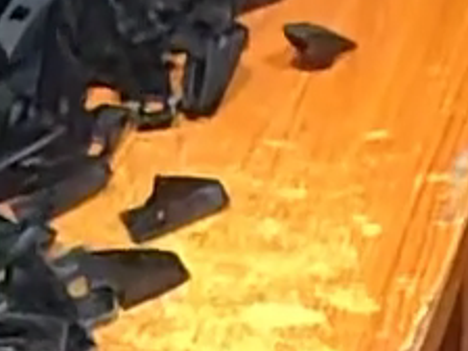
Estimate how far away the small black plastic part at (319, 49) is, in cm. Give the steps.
Edge pixels: (288, 43), (355, 43)
True span ≈ 3.0 cm
Apparent span = 355 - 288 = 67 px
Focal length ≈ 1240 px
Distance = focal length · true span / apparent span = 1240 · 3.0 / 67 = 55.5 cm
